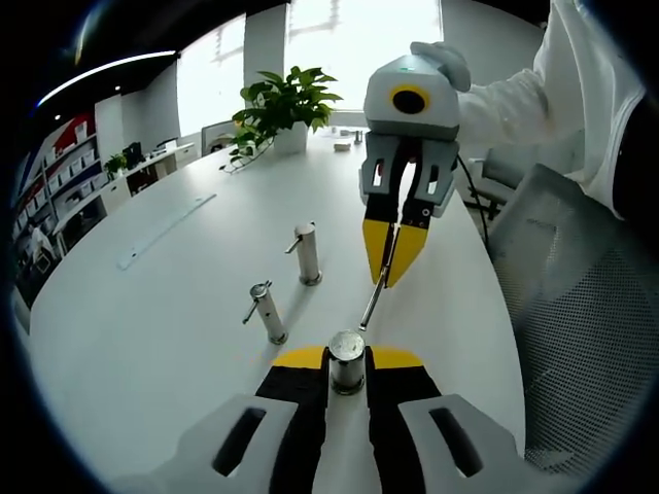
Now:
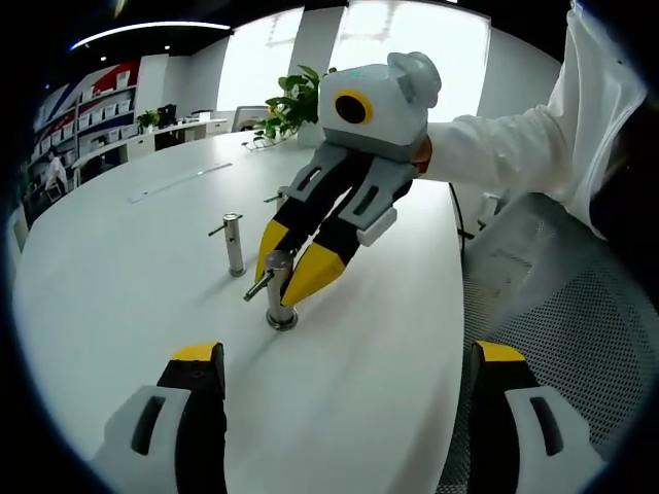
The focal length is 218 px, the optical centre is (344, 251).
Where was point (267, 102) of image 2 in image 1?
[234, 117]
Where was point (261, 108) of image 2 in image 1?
[225, 123]
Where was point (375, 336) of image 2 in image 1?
[441, 356]
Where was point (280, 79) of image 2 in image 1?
[242, 91]
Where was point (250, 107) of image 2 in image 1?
[215, 125]
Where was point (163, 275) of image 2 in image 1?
[195, 355]
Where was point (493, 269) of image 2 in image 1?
[519, 252]
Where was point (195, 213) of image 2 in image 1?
[199, 266]
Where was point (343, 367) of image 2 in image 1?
hidden
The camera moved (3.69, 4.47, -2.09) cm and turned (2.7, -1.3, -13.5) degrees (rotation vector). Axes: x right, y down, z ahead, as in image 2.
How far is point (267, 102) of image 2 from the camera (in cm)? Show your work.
Same point in image 1: (234, 117)
Lens distortion: too large to triangulate
Estimated depth ≈ 68.4 cm
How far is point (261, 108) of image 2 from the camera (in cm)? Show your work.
Same point in image 1: (225, 123)
Lens distortion: too large to triangulate
Estimated depth ≈ 168.9 cm
